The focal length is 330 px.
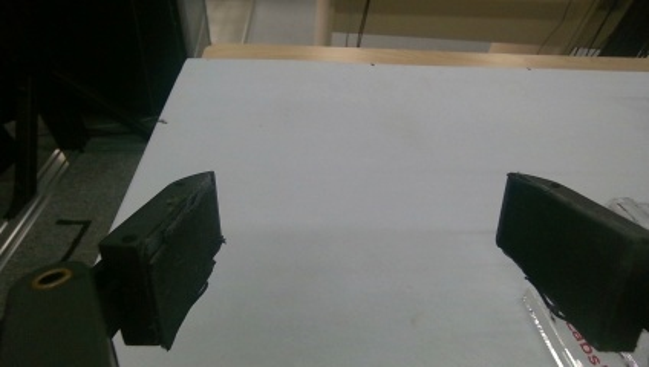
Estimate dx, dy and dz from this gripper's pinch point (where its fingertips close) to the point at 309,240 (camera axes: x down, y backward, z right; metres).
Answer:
(0.030, -0.074, -0.018)

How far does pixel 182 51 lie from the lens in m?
1.248

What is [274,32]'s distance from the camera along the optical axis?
7.800 feet

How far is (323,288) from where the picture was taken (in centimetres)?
16.5

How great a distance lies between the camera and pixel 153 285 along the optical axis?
6.6 cm

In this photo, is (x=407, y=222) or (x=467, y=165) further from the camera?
(x=467, y=165)

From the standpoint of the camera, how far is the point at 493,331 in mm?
156

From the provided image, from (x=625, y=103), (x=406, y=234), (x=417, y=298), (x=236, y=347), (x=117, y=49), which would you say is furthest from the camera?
(x=117, y=49)

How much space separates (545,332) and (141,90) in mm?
1336

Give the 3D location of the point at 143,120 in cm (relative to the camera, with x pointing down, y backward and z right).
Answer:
(-24.6, -128.1, -70.0)

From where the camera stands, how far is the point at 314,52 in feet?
1.430

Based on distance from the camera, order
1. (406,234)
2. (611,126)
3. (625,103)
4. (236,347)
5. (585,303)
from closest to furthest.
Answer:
(585,303), (236,347), (406,234), (611,126), (625,103)

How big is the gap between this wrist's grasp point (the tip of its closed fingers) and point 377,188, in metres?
0.114

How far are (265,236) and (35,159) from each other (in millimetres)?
1259

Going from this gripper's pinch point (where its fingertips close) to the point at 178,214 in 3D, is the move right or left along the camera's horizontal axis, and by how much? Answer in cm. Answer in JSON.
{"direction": "left", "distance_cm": 4.3}

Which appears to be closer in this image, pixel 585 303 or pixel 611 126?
pixel 585 303

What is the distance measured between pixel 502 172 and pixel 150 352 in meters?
0.247

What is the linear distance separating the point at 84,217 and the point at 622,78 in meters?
1.298

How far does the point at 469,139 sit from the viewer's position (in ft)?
0.913

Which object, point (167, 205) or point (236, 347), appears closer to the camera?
point (167, 205)

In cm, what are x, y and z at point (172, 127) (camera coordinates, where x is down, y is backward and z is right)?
(-4.3, -25.4, -11.6)

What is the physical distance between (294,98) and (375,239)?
16.6cm

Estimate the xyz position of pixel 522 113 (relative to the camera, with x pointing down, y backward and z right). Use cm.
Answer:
(-6.8, -32.2, 19.4)

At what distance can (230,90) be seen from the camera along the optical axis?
30.3 centimetres

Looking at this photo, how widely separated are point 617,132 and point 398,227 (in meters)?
0.268

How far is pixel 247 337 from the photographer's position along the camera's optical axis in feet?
0.475

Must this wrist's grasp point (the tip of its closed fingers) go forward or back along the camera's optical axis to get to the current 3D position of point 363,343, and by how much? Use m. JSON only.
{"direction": "forward", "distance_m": 0.036}
